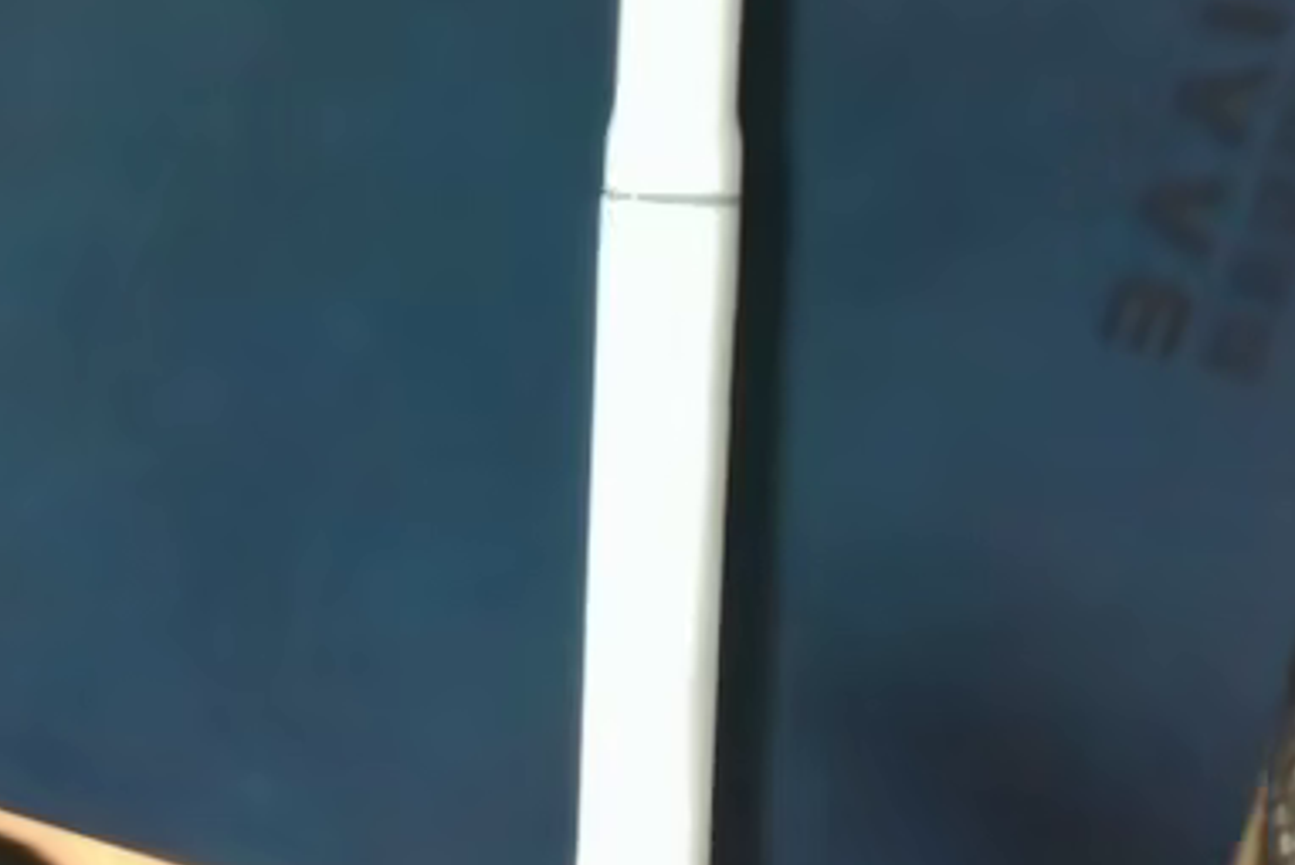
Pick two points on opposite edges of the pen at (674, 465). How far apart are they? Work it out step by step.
Actual size ≈ 1.5 cm
Edge pixels: (592, 461), (727, 468)
Size in pixels = sqrt((727 - 592)^2 + (468 - 461)^2) = 135 px
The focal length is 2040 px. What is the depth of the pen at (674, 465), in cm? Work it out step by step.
Distance from the camera = focal length * actual size / size in pixels = 2040 * 1.5 / 135 = 22.7 cm
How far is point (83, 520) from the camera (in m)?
0.260
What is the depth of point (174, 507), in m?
0.258
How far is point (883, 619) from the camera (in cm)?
24.7
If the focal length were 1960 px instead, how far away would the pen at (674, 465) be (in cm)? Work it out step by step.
Distance from the camera = focal length * actual size / size in pixels = 1960 * 1.5 / 135 = 21.8 cm
